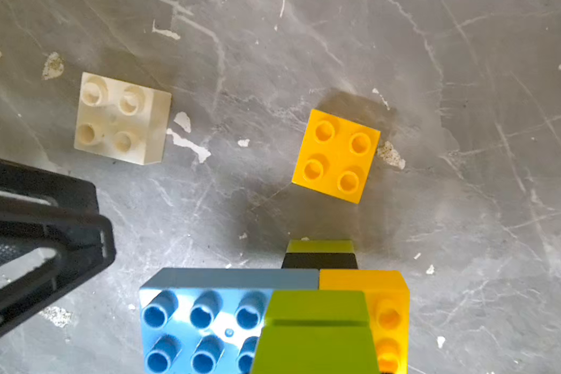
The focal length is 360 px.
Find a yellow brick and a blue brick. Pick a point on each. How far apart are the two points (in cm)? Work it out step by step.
Yellow brick: at (338, 145), depth: about 15.7 cm
Blue brick: at (203, 308), depth: about 12.9 cm
Offset across the image: about 7.7 cm
Depth offset = 15.7 - 12.9 = 2.8 cm
Distance = sqrt(offset across the image^2 + depth offset^2) = sqrt(7.7^2 + 2.8^2) = 8.2 cm
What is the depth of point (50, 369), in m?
0.197
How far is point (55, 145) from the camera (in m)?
0.179
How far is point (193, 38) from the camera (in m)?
0.171
